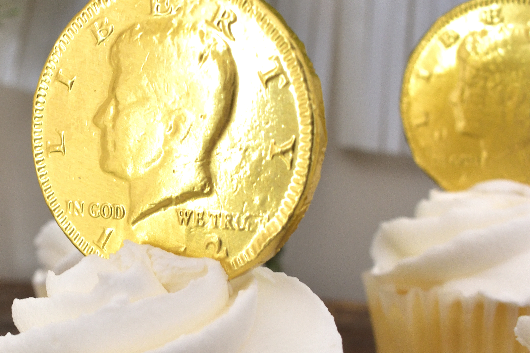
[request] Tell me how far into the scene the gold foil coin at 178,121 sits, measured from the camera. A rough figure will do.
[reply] 0.21 meters
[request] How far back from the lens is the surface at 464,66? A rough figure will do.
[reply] 0.27 meters
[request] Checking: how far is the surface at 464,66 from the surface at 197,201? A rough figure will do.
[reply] 0.10 meters
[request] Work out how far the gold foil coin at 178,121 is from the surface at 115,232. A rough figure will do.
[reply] 0.02 meters
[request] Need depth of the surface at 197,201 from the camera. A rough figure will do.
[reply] 0.21 meters
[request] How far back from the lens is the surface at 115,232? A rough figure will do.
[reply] 0.22 meters
